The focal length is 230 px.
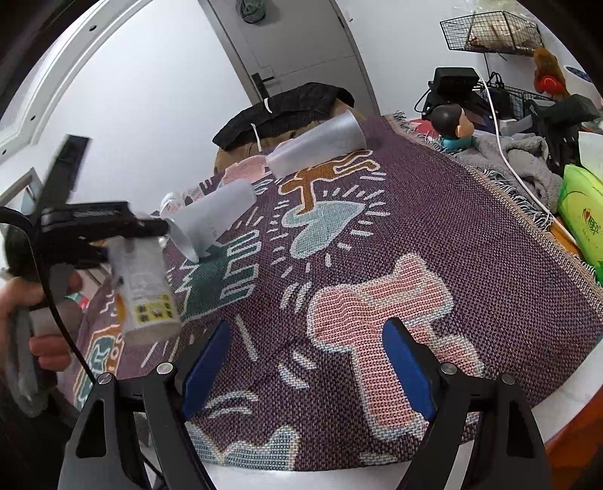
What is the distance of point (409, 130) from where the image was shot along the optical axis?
15.96 inches

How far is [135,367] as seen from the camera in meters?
0.216

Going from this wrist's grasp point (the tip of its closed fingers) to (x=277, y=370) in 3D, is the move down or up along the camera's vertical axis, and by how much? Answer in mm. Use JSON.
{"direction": "down", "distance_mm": 49}

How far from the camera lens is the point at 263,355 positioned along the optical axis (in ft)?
0.582

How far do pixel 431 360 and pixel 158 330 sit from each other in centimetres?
19.4

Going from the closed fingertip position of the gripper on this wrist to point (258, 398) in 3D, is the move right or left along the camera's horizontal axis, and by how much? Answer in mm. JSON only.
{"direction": "left", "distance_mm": 36}

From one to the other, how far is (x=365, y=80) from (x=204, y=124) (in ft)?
4.161

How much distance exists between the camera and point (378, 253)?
20.2cm

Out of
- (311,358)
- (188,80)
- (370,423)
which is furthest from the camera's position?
(188,80)

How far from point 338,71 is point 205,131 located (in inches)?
43.75

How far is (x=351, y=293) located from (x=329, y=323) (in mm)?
30

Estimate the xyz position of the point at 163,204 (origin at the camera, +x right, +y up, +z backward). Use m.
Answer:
(-0.352, 0.137, -0.490)

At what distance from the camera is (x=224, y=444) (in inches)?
4.98

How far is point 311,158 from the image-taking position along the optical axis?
1.356ft

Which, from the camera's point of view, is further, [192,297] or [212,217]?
[212,217]

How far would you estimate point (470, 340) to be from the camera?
0.120m

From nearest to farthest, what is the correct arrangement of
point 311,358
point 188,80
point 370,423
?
point 370,423 → point 311,358 → point 188,80

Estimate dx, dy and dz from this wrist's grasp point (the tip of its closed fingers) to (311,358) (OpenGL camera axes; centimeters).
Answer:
(0.3, -3.7, -3.2)

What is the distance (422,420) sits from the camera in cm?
9.9

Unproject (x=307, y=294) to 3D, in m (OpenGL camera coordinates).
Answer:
(0.002, -0.031, -0.200)

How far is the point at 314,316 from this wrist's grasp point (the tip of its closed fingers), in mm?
57

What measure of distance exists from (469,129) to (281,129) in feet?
1.933

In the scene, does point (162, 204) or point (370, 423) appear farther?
point (162, 204)

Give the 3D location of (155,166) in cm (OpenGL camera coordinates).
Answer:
(-130.0, 80.0, -159.5)

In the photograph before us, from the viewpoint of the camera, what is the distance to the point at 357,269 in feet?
0.659

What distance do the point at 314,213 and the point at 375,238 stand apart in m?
0.106

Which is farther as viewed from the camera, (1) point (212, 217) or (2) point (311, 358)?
(1) point (212, 217)
